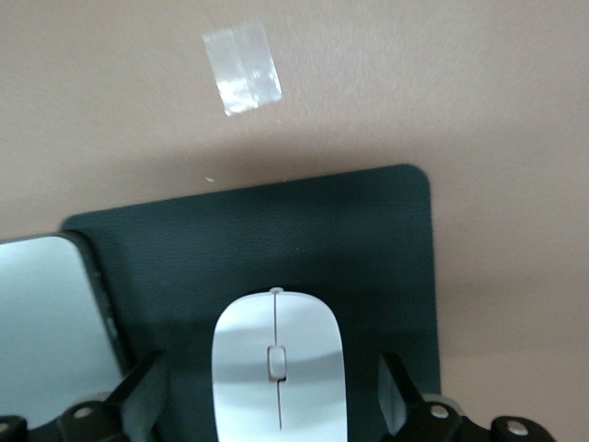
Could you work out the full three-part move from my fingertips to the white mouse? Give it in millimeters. right 3 millimetres, down 1 millimetre, back 14 millimetres
